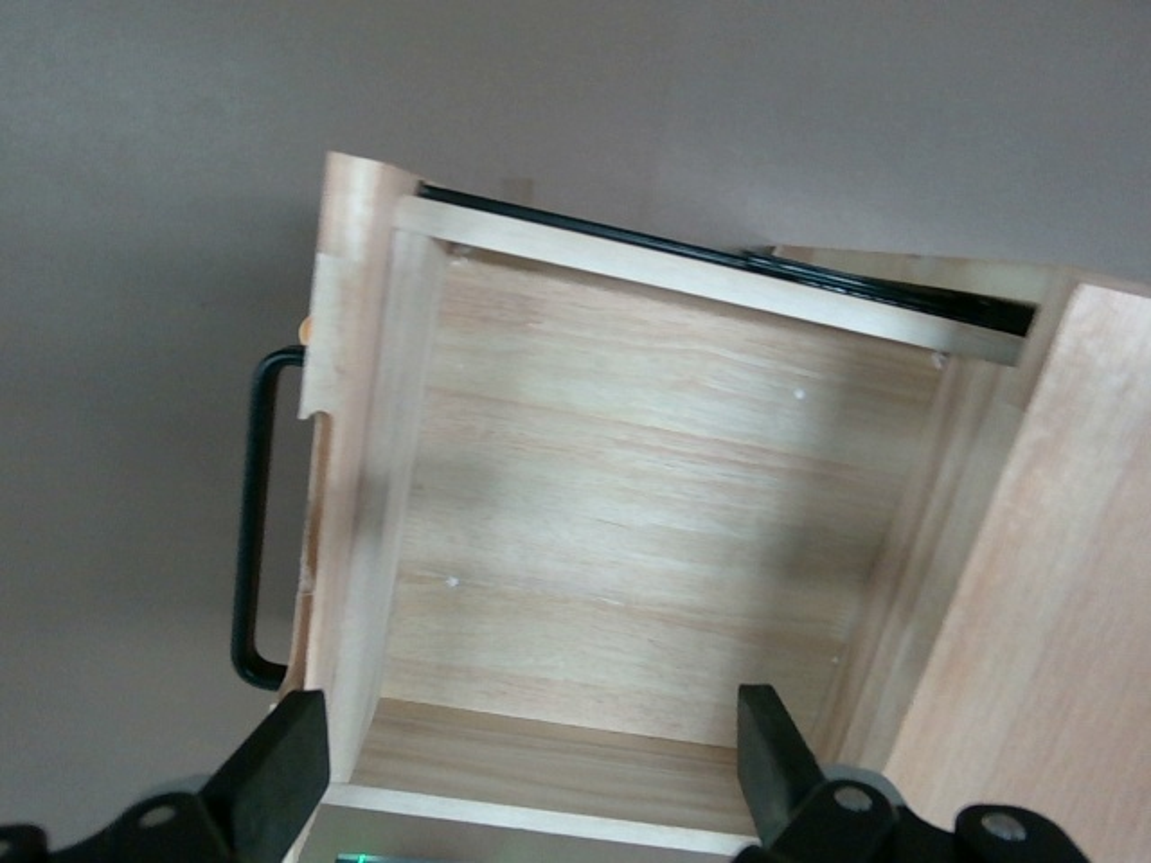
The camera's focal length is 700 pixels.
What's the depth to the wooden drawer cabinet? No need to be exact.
Approx. 37 cm
